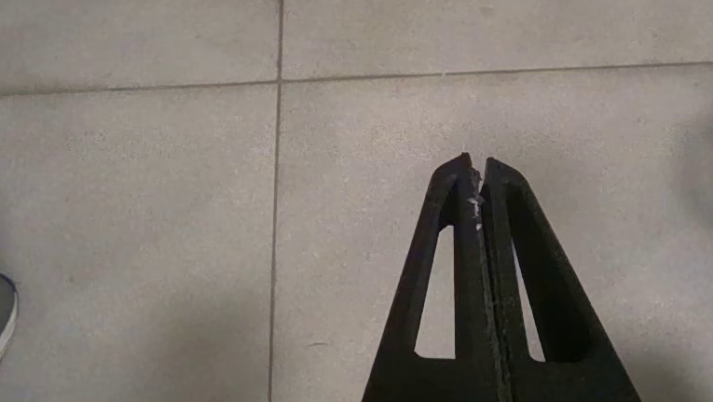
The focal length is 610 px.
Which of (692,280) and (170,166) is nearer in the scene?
(692,280)

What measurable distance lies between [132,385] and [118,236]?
166mm

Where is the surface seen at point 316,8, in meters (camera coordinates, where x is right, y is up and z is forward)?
(-0.047, 0.236, 0.760)

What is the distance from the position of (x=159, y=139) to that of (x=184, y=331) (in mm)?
225

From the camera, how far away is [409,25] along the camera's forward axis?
29.08 inches

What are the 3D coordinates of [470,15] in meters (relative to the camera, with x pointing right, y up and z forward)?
(0.138, 0.225, 0.732)

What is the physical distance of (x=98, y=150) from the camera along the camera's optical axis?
754 mm

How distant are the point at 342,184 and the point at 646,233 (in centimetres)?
34.3

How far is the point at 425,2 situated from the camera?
0.743 metres

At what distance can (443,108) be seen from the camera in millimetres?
709

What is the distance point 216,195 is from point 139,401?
0.775 ft

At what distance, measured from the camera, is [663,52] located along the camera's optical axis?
0.687 m

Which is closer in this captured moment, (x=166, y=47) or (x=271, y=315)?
(x=271, y=315)

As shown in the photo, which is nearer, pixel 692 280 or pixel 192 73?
pixel 692 280

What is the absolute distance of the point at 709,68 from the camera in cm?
67.5

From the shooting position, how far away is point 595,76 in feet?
2.272

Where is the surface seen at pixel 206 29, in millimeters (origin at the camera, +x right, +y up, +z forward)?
(-181, 210, 772)

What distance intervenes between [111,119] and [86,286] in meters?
0.197

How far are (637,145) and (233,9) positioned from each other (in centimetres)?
50.9

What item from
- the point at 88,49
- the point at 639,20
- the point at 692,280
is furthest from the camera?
the point at 88,49

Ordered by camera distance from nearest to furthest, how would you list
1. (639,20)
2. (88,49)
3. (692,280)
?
(692,280) < (639,20) < (88,49)

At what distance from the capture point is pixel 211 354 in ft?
2.234

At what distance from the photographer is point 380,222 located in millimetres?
688
